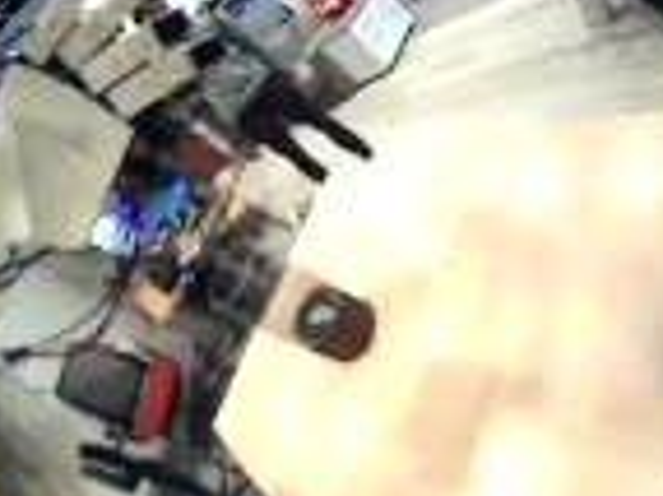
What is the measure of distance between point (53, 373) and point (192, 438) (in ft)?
3.232

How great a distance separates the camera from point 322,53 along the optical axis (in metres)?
2.679

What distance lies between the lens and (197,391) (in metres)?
2.336

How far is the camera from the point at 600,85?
44.98 inches

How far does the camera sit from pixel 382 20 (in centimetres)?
253.5

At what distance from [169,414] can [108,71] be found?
200.6 centimetres

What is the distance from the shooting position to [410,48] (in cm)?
260.6

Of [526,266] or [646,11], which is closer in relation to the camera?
[526,266]

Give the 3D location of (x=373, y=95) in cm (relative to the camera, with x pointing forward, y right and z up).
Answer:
(268.7, 33.4, 126.1)

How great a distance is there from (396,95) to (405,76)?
0.205 meters

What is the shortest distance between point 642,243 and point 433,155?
0.430 metres

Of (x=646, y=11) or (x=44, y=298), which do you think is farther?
(x=44, y=298)

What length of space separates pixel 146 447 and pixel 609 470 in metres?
2.353

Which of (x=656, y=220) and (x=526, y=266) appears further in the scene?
(x=526, y=266)

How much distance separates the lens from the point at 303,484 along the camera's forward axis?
20.67 inches

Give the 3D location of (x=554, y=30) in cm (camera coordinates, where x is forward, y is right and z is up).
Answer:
(146.4, 122.1, 119.5)

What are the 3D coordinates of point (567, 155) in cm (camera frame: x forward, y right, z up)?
(43.3, 34.9, 13.3)

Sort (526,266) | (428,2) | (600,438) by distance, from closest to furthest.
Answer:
(600,438) < (526,266) < (428,2)

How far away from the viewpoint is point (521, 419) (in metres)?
0.340

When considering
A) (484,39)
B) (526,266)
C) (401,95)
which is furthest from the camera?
(401,95)

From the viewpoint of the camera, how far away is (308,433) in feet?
1.885

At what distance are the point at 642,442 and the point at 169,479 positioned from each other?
816 mm

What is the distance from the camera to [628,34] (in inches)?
42.60
